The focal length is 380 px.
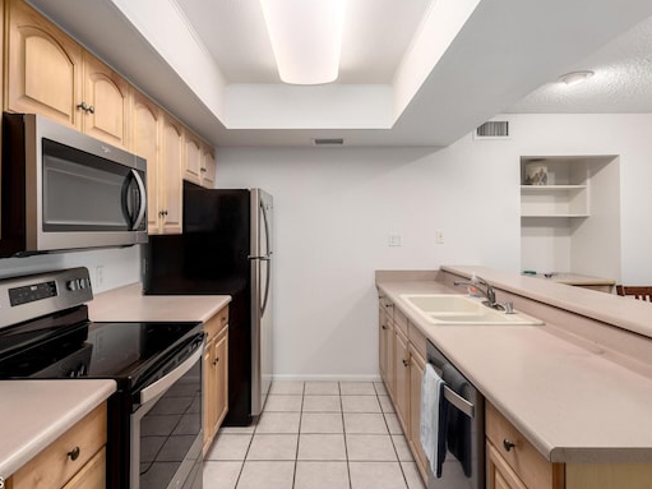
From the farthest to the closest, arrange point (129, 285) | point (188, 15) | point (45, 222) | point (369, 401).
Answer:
point (369, 401), point (129, 285), point (188, 15), point (45, 222)

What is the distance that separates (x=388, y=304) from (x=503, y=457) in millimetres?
1800

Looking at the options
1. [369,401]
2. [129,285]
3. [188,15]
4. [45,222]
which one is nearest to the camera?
[45,222]

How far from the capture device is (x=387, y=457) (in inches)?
88.9

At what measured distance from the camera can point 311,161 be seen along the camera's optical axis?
338 centimetres

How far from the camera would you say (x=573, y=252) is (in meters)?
3.73

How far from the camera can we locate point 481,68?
1.78m

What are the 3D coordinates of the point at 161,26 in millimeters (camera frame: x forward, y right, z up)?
(1649, -737, 978)

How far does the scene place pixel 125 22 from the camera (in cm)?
136

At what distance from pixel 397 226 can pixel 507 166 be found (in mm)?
1147

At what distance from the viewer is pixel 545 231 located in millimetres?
3773

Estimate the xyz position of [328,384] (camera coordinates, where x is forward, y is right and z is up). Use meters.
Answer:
(3.36, 0.02, -1.23)

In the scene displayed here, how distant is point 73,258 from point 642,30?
10.8 feet

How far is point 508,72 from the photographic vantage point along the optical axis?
5.97 feet

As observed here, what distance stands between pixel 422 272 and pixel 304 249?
110 centimetres

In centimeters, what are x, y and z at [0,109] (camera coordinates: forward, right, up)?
(108, -95, 40)

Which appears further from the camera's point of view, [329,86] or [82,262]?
[329,86]

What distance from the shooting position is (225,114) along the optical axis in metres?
2.75

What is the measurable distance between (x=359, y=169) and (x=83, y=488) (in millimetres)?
2904

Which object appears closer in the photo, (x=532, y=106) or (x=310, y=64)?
(x=310, y=64)

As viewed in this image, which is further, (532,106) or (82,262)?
(532,106)

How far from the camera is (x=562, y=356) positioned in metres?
1.40

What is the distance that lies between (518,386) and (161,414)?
3.85 feet
